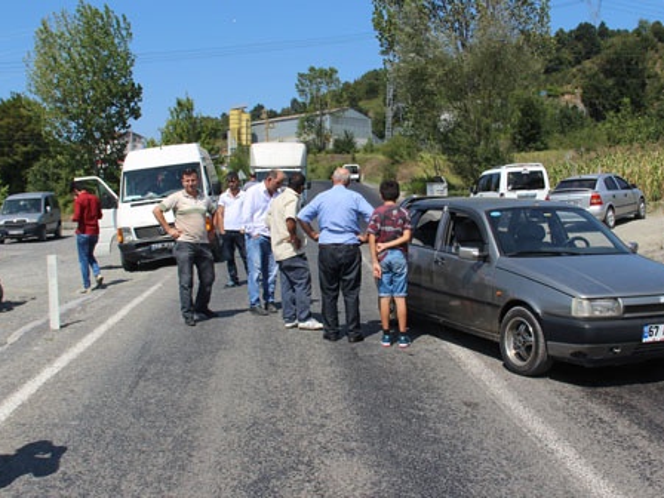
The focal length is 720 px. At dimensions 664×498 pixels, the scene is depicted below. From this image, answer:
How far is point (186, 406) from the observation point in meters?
5.56

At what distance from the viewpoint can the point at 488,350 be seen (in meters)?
7.25

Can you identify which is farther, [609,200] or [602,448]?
[609,200]

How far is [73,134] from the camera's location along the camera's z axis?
114ft

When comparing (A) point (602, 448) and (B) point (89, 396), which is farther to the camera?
(B) point (89, 396)

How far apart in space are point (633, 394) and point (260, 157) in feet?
73.5

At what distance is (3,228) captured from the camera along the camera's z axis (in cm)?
2780

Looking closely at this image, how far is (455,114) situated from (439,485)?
3092 cm

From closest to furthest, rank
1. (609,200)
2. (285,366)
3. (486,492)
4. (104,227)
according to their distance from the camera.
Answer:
(486,492) < (285,366) < (104,227) < (609,200)

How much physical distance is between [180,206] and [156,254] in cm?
690

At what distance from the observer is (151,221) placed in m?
15.4

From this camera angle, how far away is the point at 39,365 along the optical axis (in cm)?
705

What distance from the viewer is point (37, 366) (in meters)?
6.99

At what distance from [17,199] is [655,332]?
28.4 meters

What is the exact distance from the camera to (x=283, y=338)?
805cm

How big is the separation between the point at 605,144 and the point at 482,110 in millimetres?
14221

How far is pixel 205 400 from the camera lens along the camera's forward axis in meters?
5.71

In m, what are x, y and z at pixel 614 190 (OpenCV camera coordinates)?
(8.36, -1.73, 21.42)

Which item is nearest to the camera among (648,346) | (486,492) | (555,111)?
(486,492)

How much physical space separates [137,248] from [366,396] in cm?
1075

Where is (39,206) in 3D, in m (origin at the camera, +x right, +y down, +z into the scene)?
(-11.71, -1.69, 28.91)

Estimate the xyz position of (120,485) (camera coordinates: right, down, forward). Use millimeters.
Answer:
(-1202, 1346, 4115)

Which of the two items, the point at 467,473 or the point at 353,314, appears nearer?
the point at 467,473
